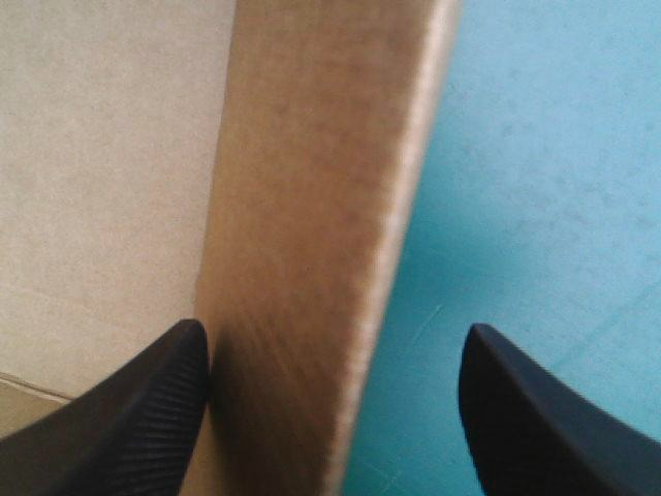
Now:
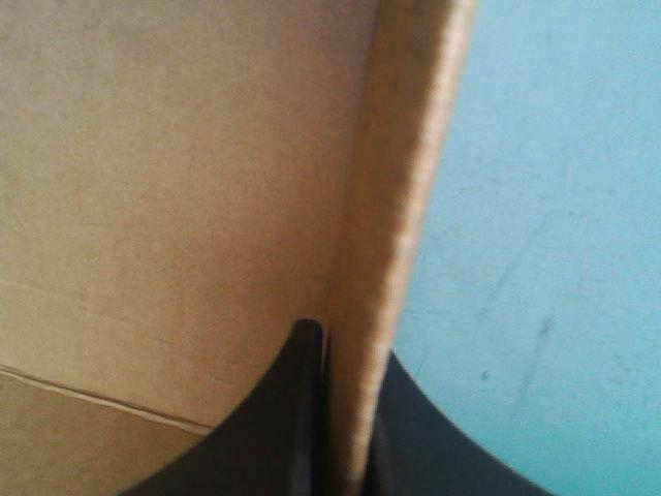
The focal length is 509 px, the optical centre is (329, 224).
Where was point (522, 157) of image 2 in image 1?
[600, 178]
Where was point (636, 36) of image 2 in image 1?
out of view
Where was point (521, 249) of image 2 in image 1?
[568, 319]
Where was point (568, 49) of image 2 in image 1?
out of view
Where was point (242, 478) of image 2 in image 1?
on the gripper
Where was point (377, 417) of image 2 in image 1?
on the gripper
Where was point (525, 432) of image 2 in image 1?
out of view
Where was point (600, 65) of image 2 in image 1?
out of view
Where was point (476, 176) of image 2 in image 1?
[519, 197]
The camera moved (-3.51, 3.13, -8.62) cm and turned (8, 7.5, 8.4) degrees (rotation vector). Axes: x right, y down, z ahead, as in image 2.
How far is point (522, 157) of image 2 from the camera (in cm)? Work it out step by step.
In image 1: (600, 178)
Lens distortion: small
Without the rotation = (600, 178) rotated by (-8, -7.5, -8.4) degrees = (514, 218)
Parallax in y = 218 − 157 = 61 px
Pixels from centre = 218 − 224 = -6 px
Depth = (focal length × move down − pixels from centre × move ahead) / parallax = (509 × 3.13 − (-6) × (-8.62)) / 61 = (1593.17 − 51.72) / 61 = 1541.45 / 61 = 25.3 cm
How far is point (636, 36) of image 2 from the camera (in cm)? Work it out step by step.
In image 1: out of view, so can't triangulate
Depth ≈ 25.4 cm
